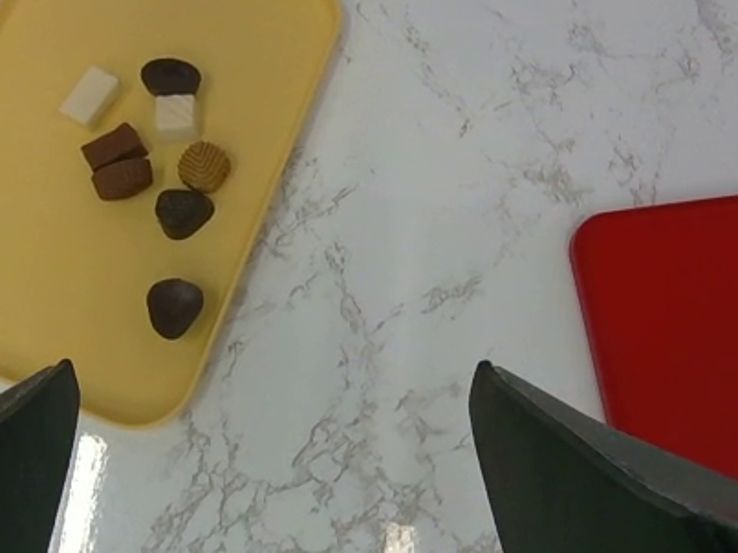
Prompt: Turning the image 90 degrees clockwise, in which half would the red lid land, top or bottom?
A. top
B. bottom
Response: B

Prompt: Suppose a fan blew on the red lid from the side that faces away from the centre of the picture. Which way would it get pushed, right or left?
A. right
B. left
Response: B

